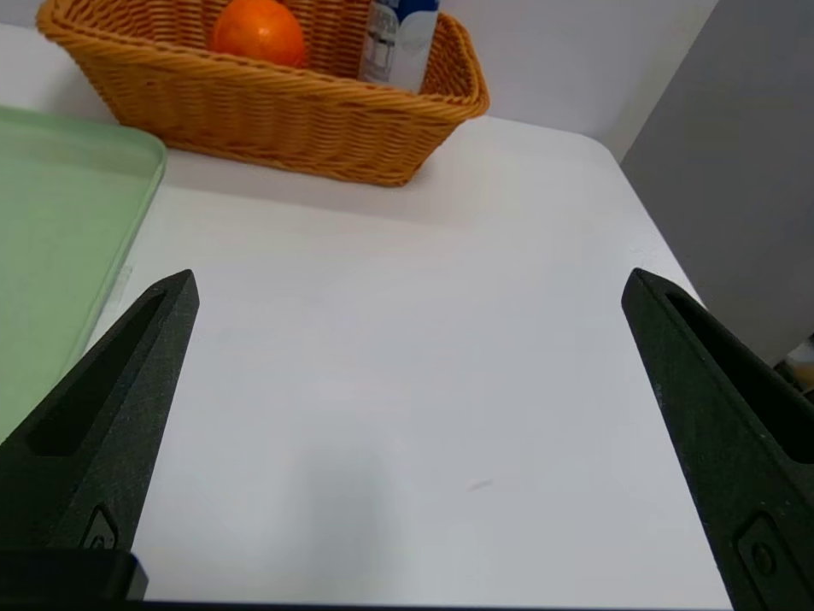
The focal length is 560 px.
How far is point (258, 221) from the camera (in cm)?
37.2
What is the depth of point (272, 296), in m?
0.328
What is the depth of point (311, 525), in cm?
23.8
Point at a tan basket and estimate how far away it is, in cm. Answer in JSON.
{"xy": [305, 120], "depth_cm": 37.8}
